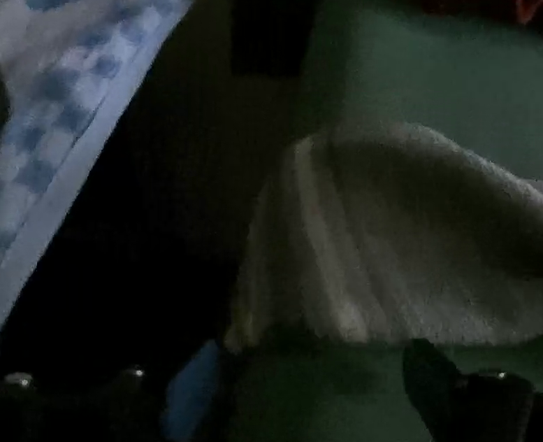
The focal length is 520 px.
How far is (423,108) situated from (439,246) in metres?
0.10

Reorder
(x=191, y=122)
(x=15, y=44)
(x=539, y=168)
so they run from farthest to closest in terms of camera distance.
1. (x=191, y=122)
2. (x=15, y=44)
3. (x=539, y=168)

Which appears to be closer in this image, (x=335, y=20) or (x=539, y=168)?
(x=539, y=168)

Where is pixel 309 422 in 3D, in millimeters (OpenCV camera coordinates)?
(11, 63, 155)

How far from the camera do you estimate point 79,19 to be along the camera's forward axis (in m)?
0.33

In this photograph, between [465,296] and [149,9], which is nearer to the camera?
[465,296]

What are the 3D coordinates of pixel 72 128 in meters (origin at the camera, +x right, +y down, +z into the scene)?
(-0.107, -0.049, 0.261)

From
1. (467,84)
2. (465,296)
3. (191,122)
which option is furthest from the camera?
(191,122)

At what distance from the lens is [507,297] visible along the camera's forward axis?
0.17m

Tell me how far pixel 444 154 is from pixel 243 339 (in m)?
0.10

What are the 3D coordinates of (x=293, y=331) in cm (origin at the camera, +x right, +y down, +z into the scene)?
(0.7, 3.8, 17.7)

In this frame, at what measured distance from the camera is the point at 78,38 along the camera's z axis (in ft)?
1.02

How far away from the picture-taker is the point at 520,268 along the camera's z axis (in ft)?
0.58

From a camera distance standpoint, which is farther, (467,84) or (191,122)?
(191,122)

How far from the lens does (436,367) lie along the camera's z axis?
11.3 centimetres

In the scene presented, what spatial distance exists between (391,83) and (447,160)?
0.09 m

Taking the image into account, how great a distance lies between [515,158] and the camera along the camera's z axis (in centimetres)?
23.4

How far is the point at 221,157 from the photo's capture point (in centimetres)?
70.7

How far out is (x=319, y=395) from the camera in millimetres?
160

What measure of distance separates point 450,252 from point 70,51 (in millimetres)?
256

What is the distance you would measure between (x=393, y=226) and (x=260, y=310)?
0.06m

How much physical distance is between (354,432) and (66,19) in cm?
32.1

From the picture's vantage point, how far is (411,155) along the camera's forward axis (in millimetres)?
198
